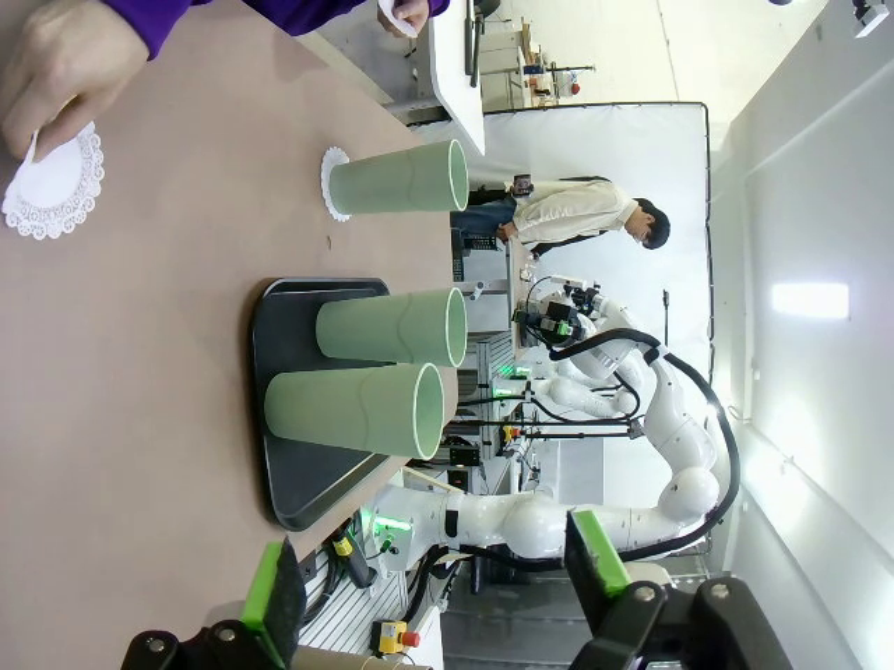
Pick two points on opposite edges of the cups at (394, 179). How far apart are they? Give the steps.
True size ≈ 7.3 cm
Edges: (393, 153), (396, 212)
Apparent size = √((396 - 393)² + (212 - 153)²) = 59 px
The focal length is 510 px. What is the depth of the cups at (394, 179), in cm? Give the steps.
Distance = focal length × true size / apparent size = 510 × 7.3 / 59 = 63.1 cm
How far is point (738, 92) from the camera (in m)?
3.399
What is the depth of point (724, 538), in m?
4.200
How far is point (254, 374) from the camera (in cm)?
45.0
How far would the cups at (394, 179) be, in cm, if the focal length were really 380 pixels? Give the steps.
Distance = focal length × true size / apparent size = 380 × 7.3 / 59 = 47.0 cm
